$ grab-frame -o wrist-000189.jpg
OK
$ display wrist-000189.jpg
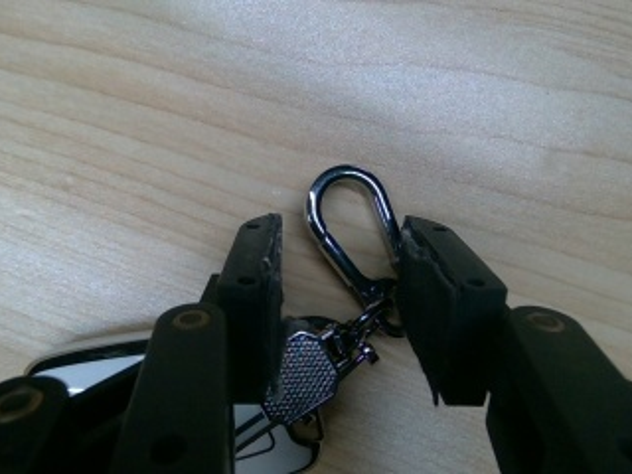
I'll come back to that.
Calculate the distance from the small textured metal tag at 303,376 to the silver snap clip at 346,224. 42 mm
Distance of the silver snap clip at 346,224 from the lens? 112 mm
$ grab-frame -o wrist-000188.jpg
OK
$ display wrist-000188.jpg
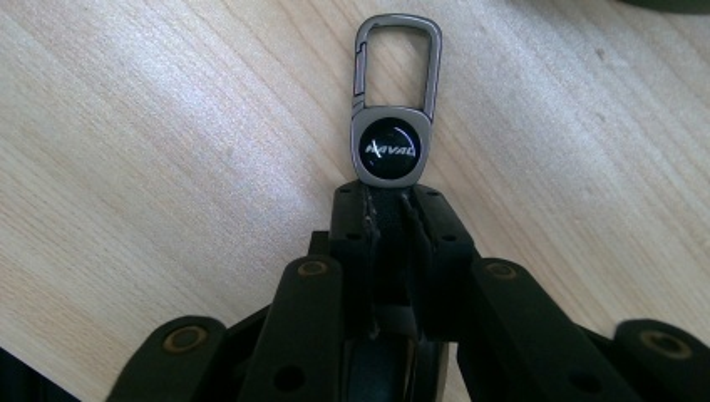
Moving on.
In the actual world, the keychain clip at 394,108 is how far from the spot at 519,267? 42 mm
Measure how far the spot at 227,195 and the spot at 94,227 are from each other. 42 mm
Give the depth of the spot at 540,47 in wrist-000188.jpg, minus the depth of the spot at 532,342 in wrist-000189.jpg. 30 mm
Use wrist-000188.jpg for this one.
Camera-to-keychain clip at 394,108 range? 78 mm
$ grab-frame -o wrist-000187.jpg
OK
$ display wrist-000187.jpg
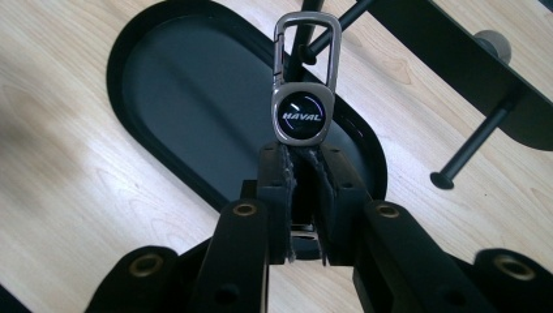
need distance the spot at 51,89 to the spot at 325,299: 349 mm
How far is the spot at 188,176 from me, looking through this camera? 282 mm
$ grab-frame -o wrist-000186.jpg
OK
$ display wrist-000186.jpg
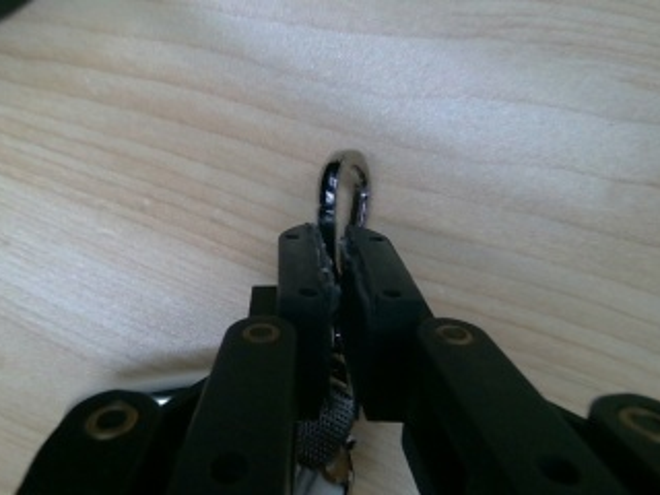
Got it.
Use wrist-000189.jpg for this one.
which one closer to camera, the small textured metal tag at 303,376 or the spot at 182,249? the small textured metal tag at 303,376
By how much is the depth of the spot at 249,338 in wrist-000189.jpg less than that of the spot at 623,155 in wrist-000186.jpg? 52 mm
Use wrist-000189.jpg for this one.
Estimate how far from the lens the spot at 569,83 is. 113 mm
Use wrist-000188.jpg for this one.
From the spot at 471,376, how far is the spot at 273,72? 85 mm
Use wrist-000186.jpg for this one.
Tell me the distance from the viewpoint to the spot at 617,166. 124 mm
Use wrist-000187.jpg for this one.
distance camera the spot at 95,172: 282 mm
